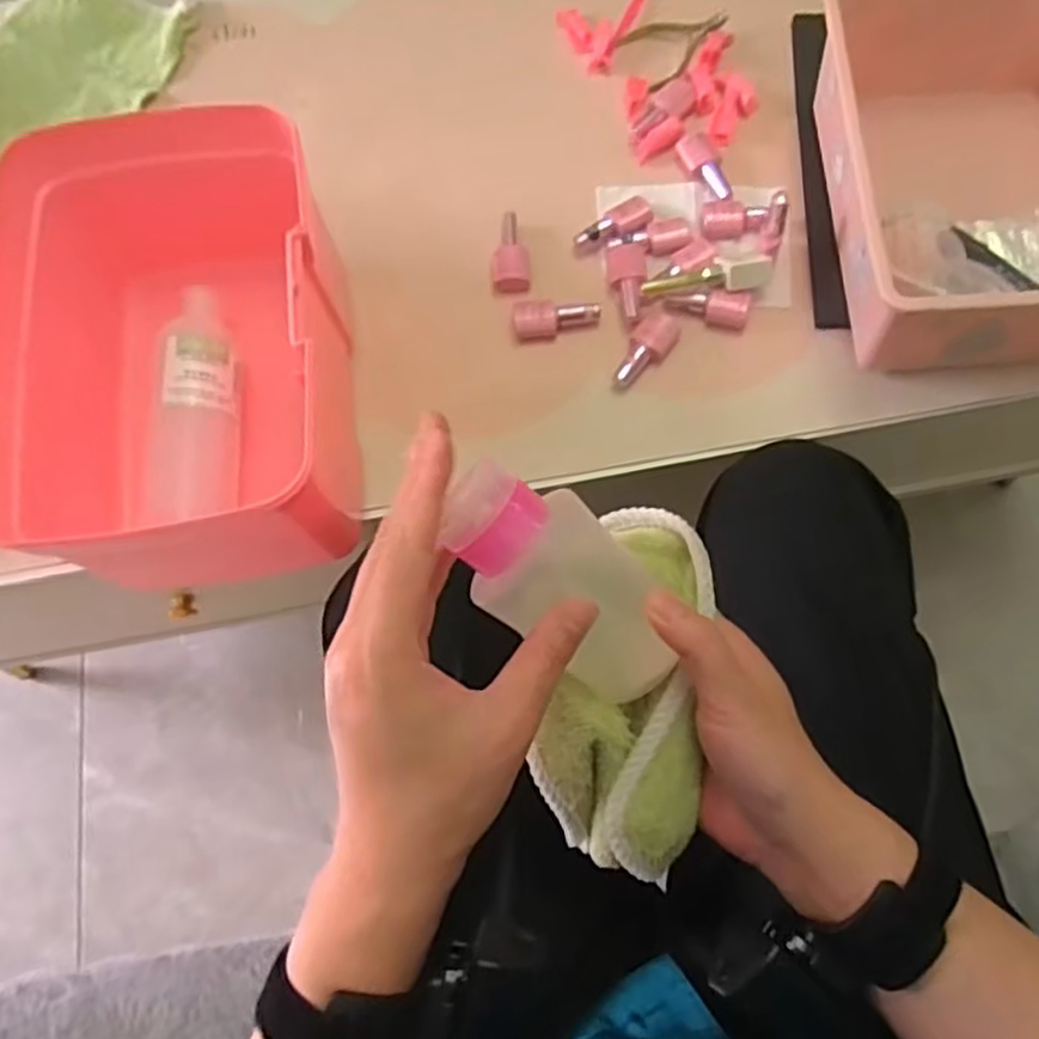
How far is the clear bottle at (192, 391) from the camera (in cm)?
59.0
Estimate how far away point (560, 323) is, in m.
0.65
